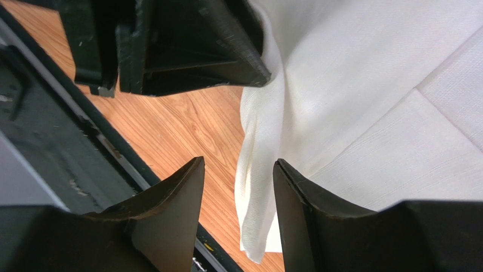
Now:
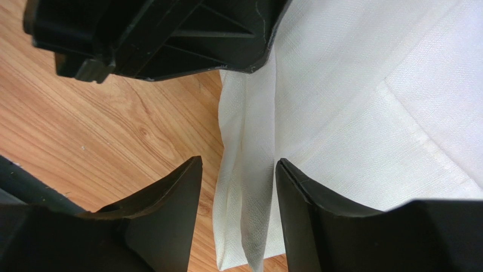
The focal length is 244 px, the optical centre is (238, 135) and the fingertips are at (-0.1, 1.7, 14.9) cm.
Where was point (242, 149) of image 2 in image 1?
[253, 148]
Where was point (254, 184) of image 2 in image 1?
[262, 180]
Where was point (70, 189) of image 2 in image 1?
[153, 163]
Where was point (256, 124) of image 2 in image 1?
[264, 128]
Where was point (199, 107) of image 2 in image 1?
[231, 112]
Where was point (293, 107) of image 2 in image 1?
[306, 113]
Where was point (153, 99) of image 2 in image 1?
[200, 104]
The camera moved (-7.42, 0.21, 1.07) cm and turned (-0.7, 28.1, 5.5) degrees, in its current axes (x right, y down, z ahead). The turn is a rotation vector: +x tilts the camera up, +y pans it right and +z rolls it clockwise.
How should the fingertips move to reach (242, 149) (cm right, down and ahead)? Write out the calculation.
Same point in image 1: (253, 148)
Lens distortion: small
Corrected for the turn = (253, 148) rotated by (0.7, -28.1, -5.5) degrees = (128, 151)
Shift in x = 128 − 242 = -114 px
Pixels from centre = 128 − 238 = -110 px
Depth = (focal length × move right − pixels from centre × move ahead) ÷ shift = (244 × (-7.42) − (-110) × 1.07) ÷ (-114) = (-1810.48 − (-117.7)) ÷ (-114) = -1692.78 ÷ (-114) = 14.8 cm
Right of the camera = (x − centre x) × depth ÷ focal length = (242 − 238) × 14.8 ÷ 244 = 0.2 cm
Down from the camera = (y − centre y) × depth ÷ focal length = (149 − 135) × 14.8 ÷ 244 = 0.8 cm
From the fingertips = (right, down, depth) − fingertips = (0.2, 0.8, 14.8) − (-0.1, 1.7, 14.9) = (0.3, -0.9, -0.1) cm
Between the fingers? maybe
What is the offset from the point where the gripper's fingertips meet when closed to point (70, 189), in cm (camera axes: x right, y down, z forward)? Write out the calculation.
Same point in image 1: (153, 163)
Lens distortion: small
Corrected for the turn = (153, 163) rotated by (0.7, -28.1, -5.5) degrees = (-21, 189)
Shift in x = -21 − 70 = -91 px
Pixels from centre = -21 − 238 = -259 px
Depth = (focal length × move right − pixels from centre × move ahead) ÷ shift = (244 × (-7.42) − (-259) × 1.07) ÷ (-91) = (-1810.48 − (-277.13)) ÷ (-91) = -1533.35 ÷ (-91) = 16.8 cm
Right of the camera = (x − centre x) × depth ÷ focal length = (70 − 238) × 16.8 ÷ 244 = -11.6 cm
Down from the camera = (y − centre y) × depth ÷ focal length = (189 − 135) × 16.8 ÷ 244 = 3.7 cm
From the fingertips = (right, down, depth) − fingertips = (-11.6, 3.7, 16.8) − (-0.1, 1.7, 14.9) = (-11.5, 2.0, 1.9) cm
Between the fingers? no
